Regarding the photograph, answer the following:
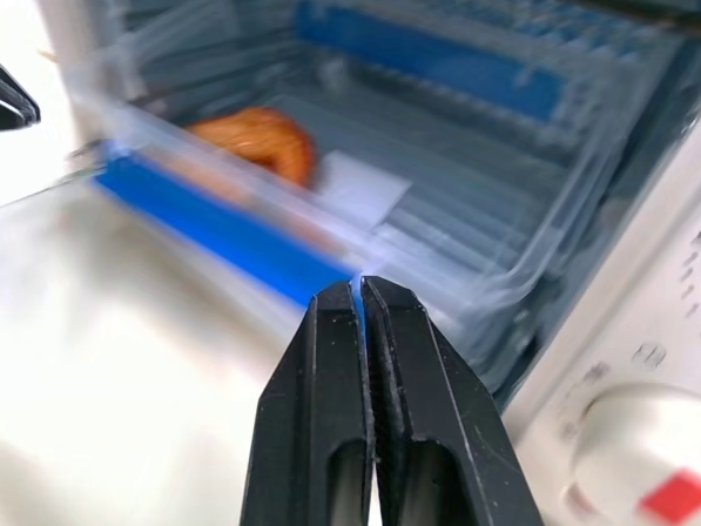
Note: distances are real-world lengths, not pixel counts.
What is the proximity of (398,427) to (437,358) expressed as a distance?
0.51 inches

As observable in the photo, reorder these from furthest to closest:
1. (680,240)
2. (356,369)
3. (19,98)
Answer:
(19,98)
(680,240)
(356,369)

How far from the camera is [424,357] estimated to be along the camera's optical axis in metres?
0.068

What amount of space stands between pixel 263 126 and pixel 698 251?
232 millimetres

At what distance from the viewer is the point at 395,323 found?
0.074 m

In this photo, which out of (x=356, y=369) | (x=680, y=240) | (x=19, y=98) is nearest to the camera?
(x=356, y=369)

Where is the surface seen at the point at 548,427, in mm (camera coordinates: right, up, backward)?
(66, -55, -154)

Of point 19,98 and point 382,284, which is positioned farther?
point 19,98

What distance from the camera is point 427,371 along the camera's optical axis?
0.217ft

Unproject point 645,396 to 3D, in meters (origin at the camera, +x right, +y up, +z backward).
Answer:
(0.084, -0.038, -0.132)

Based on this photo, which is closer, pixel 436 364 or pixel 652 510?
pixel 436 364

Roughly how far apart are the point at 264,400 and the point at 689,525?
0.126 m

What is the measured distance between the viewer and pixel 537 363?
0.513ft

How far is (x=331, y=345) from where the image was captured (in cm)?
6.8

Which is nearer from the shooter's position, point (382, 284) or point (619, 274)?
point (382, 284)

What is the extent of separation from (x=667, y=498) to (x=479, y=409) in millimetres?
98

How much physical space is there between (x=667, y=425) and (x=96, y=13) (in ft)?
0.923

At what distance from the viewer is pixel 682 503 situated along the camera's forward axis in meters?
0.121

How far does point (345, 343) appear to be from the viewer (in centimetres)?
6.9

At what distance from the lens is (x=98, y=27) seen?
22.3 cm

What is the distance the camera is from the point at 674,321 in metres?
0.123

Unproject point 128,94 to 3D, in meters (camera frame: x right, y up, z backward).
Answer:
(-0.120, 0.091, -0.247)

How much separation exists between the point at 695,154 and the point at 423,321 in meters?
0.080
